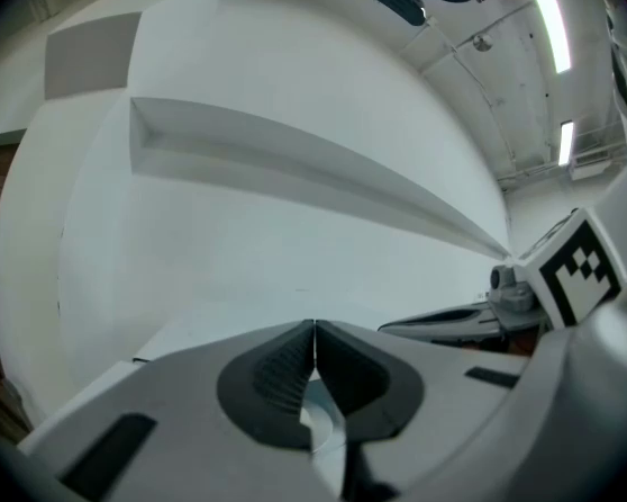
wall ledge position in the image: (296, 158)
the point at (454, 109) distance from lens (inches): 53
